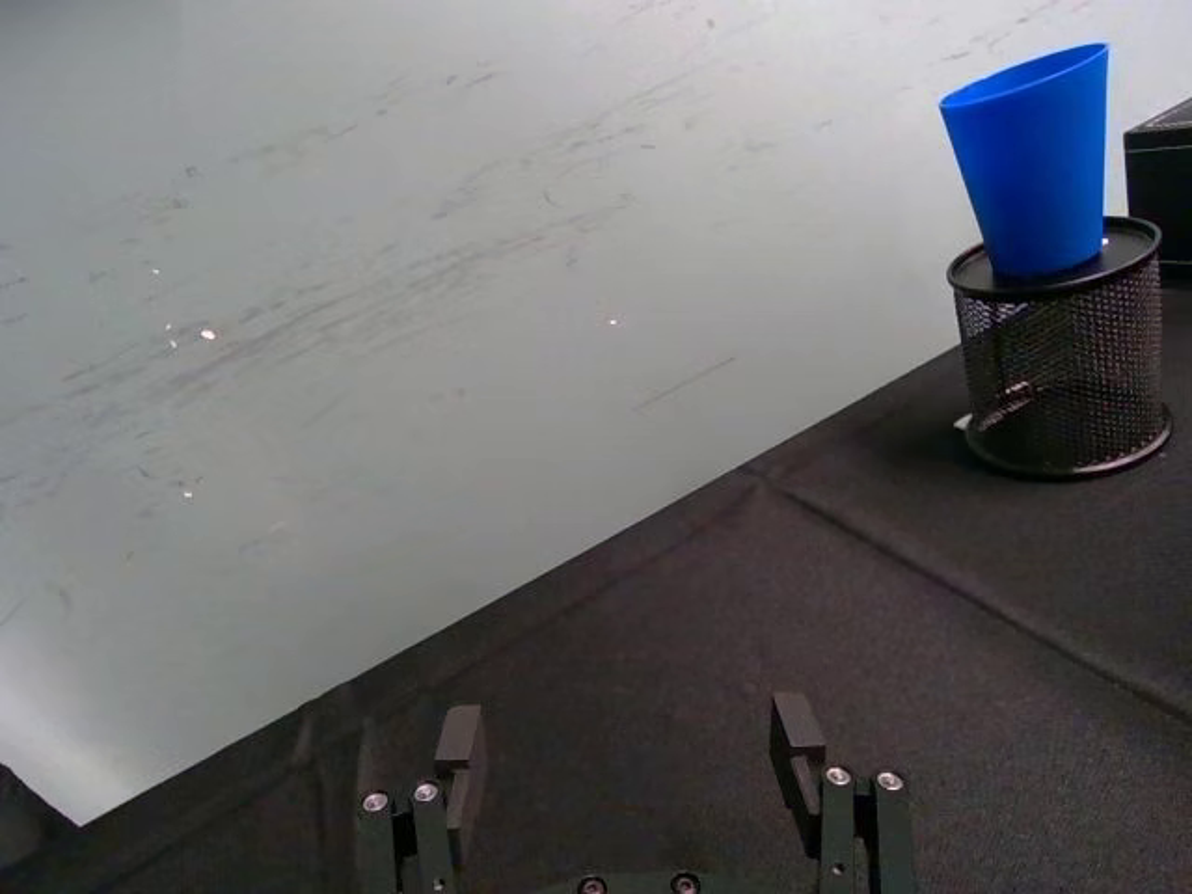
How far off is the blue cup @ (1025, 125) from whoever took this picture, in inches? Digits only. 11.5
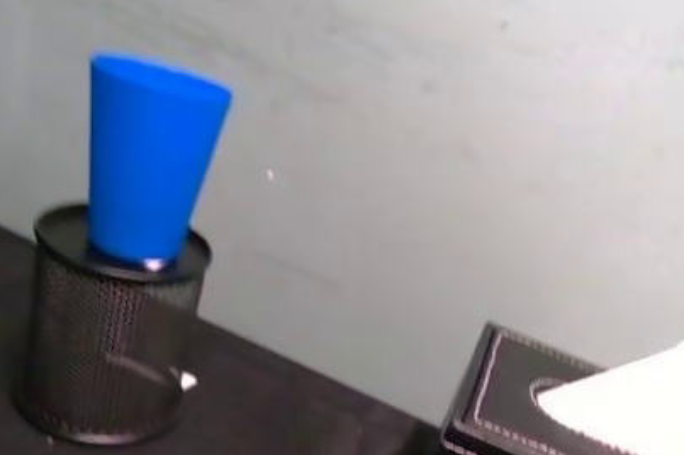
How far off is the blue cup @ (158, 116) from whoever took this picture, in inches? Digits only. 10.9
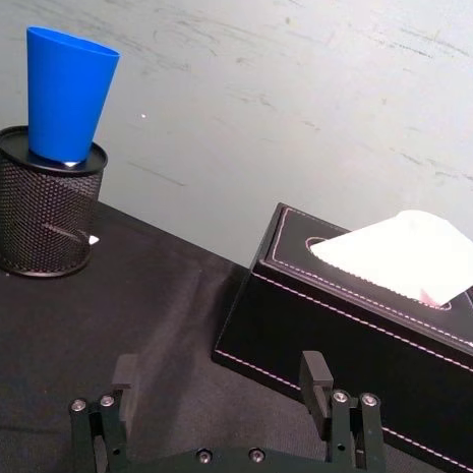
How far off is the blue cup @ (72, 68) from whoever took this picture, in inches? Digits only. 10.1
